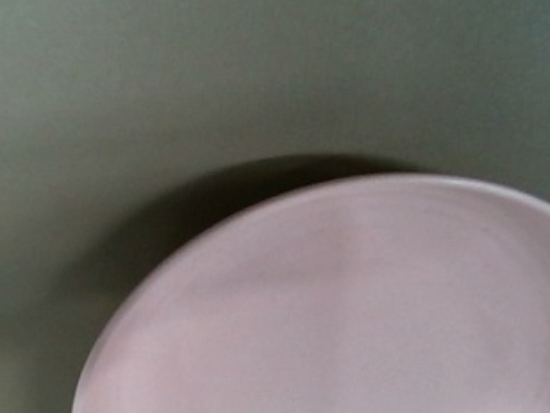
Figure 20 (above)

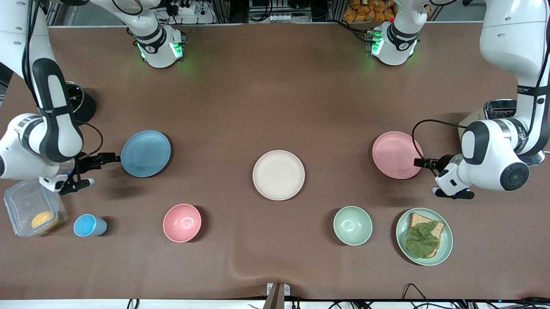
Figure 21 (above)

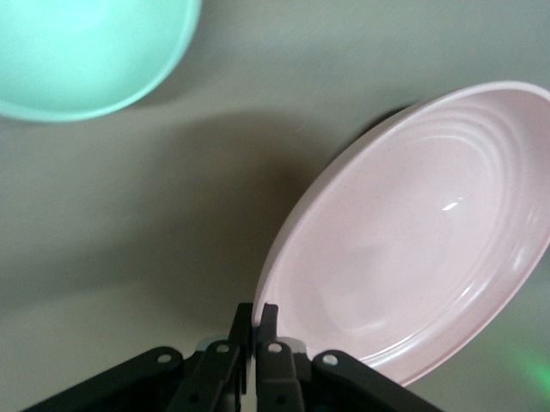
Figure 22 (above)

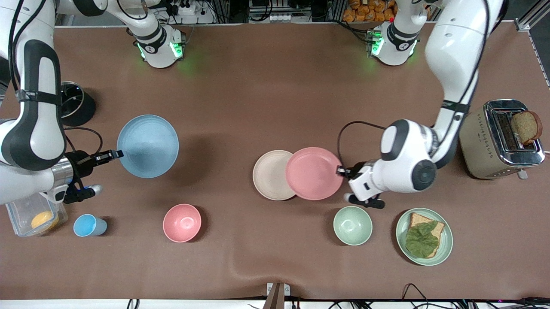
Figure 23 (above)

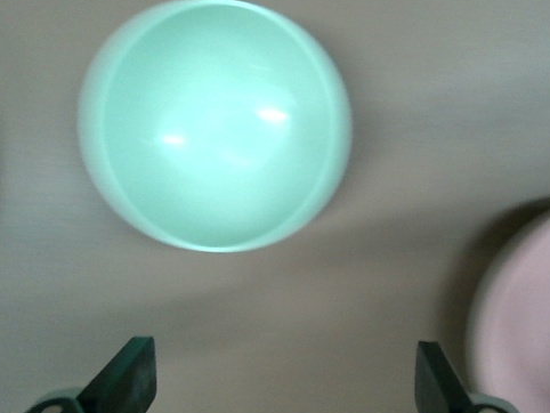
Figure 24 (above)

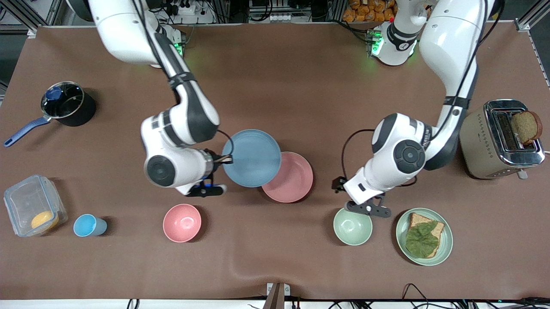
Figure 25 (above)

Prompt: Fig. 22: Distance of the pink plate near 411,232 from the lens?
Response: 18 centimeters

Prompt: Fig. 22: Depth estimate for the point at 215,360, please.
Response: 11 centimeters

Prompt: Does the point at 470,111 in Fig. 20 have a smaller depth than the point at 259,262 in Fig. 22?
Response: Yes

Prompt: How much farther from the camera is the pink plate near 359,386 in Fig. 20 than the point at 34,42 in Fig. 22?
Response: 8 centimeters

